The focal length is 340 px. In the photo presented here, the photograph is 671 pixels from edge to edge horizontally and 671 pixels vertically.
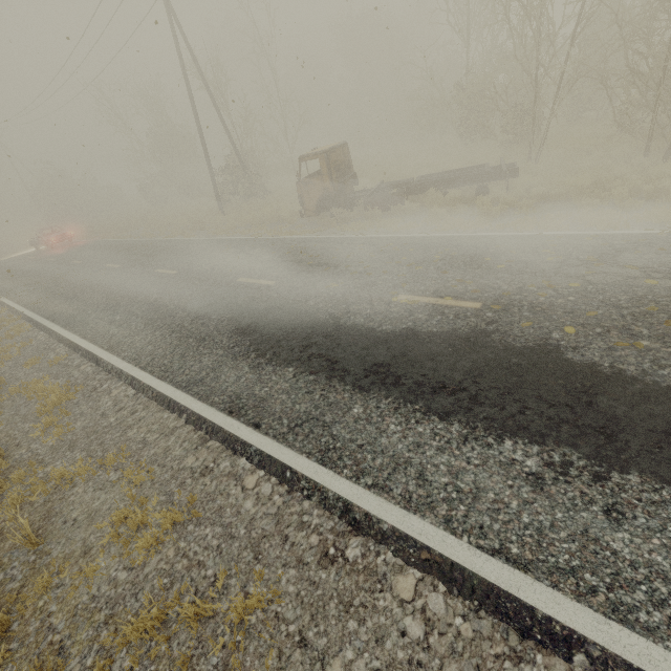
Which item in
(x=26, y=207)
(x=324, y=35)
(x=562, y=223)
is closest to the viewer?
(x=562, y=223)

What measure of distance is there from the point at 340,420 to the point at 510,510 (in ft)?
6.49

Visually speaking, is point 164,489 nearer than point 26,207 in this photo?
Yes

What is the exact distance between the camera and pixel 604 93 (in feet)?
56.6

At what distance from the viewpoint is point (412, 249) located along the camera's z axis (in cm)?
835

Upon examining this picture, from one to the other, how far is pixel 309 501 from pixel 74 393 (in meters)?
5.86

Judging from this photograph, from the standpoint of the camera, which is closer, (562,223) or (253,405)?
(253,405)

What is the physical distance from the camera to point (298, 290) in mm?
7680

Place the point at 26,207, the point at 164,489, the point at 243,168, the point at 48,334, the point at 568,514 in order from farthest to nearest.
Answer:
1. the point at 26,207
2. the point at 243,168
3. the point at 48,334
4. the point at 164,489
5. the point at 568,514

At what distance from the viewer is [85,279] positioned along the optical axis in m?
13.8

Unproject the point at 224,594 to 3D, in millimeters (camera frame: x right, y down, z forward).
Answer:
(-994, 2331, 3014)

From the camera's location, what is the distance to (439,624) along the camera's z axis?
249 centimetres

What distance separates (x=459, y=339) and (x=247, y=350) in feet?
11.8

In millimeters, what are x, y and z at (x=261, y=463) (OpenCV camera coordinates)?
(-892, 1551, 4051)

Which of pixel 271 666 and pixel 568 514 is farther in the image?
pixel 568 514

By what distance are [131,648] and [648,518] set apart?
4.32 metres

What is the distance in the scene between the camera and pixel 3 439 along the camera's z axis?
5906 millimetres

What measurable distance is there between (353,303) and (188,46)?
811 inches

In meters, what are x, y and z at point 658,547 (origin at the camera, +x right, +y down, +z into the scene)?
(2.34, 1.54, 2.43)

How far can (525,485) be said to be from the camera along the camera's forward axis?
9.83ft

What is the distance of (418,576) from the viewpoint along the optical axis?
2.76m

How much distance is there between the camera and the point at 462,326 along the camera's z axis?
5.09m
